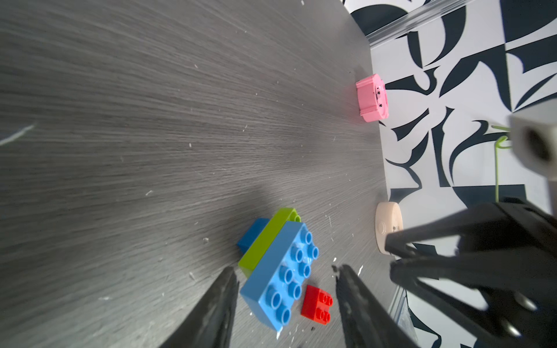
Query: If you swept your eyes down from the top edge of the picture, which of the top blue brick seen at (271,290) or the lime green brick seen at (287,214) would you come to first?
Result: The lime green brick
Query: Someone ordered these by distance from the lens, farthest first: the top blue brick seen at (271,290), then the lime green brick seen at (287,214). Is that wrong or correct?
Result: Wrong
